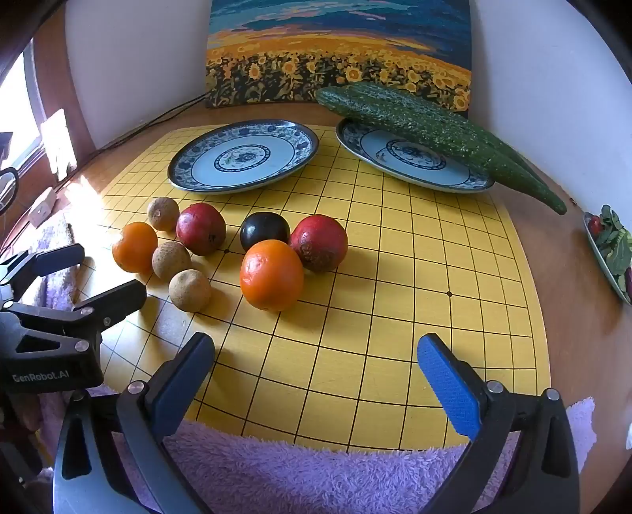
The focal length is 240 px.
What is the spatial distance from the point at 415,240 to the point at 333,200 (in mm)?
67

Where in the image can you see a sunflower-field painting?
(340, 51)

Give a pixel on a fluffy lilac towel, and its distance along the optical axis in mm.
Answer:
(316, 475), 73 mm

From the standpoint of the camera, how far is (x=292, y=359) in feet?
0.357

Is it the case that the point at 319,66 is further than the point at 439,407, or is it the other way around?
the point at 319,66

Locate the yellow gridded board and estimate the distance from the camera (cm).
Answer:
(395, 316), 12.3 cm

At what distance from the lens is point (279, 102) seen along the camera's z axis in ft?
1.160

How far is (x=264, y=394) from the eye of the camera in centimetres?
9.8

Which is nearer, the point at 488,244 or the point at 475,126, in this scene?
the point at 488,244

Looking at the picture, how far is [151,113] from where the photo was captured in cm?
36.6

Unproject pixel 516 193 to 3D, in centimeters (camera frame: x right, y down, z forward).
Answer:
(24.2, -8.7, 21.1)

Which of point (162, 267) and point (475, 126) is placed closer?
point (162, 267)

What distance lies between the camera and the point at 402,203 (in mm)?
179

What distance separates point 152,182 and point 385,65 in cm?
39.4

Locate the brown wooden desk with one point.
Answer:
(569, 316)

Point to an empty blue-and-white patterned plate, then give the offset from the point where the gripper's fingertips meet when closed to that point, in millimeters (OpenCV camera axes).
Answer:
(243, 156), offset (-74, -143, 85)

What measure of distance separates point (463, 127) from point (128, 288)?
1.027 feet

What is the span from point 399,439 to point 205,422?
0.293 feet

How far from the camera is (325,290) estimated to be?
5.20 inches

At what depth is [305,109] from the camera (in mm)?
324

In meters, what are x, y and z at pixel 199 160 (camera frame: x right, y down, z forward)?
(-0.123, -0.109, 0.214)

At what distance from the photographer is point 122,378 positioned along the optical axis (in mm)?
93
